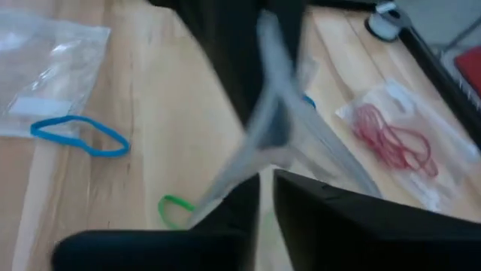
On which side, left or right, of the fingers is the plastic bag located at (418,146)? right
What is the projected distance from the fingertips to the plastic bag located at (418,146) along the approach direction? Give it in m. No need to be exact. 0.20 meters
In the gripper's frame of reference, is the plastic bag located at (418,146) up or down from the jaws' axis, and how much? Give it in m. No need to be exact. down by 0.07 meters
